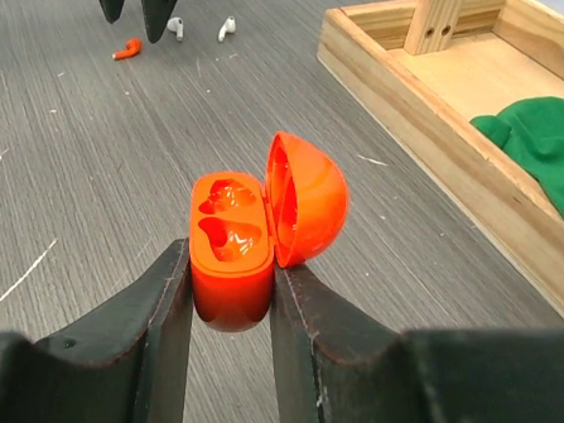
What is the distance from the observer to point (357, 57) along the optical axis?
1.442ft

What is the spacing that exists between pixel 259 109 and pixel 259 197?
310 mm

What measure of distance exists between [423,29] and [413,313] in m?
0.311

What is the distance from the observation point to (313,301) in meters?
0.097

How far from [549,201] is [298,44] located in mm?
298

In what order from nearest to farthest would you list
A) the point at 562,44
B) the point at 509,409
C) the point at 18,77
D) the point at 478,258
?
the point at 509,409, the point at 478,258, the point at 18,77, the point at 562,44

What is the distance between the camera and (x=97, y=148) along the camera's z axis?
37.4 cm

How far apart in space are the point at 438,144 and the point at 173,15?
325 millimetres

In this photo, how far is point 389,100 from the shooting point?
0.417 m

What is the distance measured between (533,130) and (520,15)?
18.2 centimetres

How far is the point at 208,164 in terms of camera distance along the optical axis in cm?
37.8

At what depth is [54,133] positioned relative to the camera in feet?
1.247

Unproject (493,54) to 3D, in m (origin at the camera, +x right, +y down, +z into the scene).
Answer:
(0.223, -0.166, 0.535)

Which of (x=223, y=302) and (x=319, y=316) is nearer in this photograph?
(x=319, y=316)

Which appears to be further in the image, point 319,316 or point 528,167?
point 528,167

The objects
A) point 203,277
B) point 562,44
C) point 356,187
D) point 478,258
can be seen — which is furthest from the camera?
point 562,44

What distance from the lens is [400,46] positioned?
0.519 meters

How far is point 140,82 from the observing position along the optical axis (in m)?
0.440

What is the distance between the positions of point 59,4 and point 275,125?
0.303 m

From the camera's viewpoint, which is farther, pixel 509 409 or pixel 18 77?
pixel 18 77

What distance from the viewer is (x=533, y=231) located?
0.327 m

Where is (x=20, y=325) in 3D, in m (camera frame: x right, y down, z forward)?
(-0.148, 0.065, 0.271)

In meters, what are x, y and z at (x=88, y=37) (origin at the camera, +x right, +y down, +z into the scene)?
(-0.196, -0.177, 0.481)
